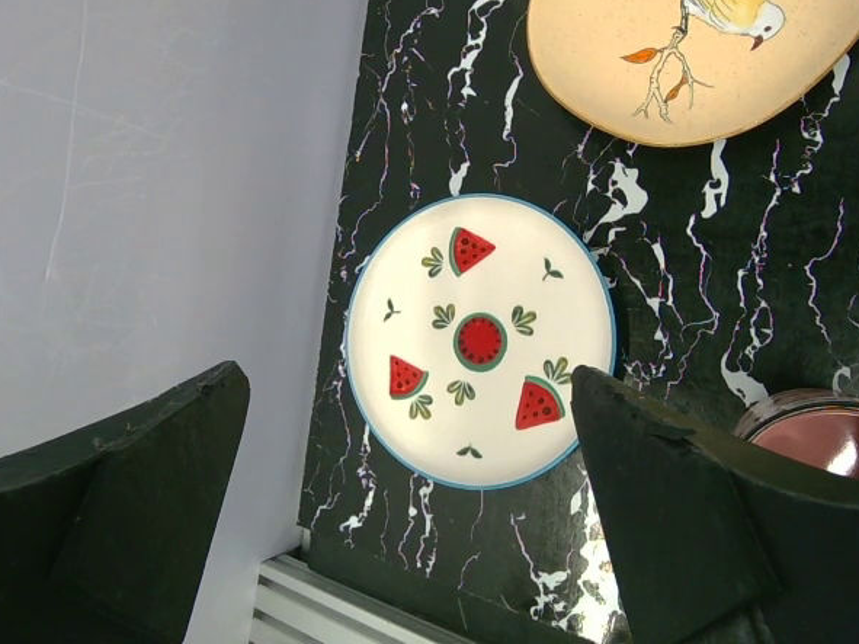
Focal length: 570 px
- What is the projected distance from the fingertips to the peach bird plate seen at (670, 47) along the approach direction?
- About 10.7 inches
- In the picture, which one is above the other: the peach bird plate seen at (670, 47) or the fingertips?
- The peach bird plate seen at (670, 47)
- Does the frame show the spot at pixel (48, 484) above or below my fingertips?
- Below
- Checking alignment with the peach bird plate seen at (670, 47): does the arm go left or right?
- Right
